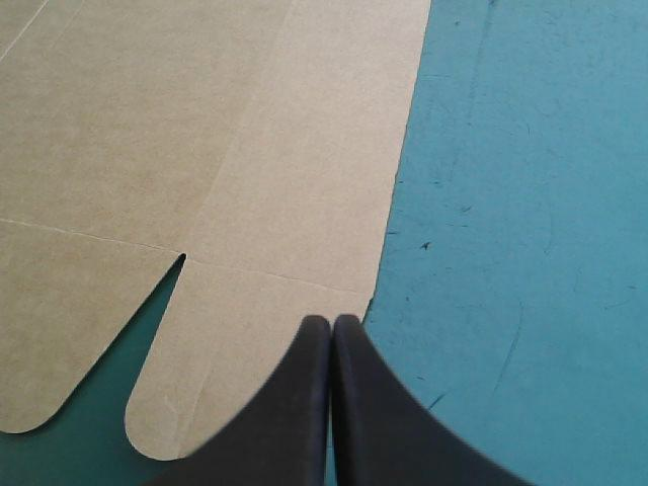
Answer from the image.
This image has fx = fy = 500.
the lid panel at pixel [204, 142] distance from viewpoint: 303 mm.
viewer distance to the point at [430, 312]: 247 mm.
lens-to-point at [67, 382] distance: 232 mm.
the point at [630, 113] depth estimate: 312 mm.
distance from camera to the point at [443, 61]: 337 mm.
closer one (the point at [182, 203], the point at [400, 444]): The point at [400, 444].
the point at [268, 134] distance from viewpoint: 306 mm.
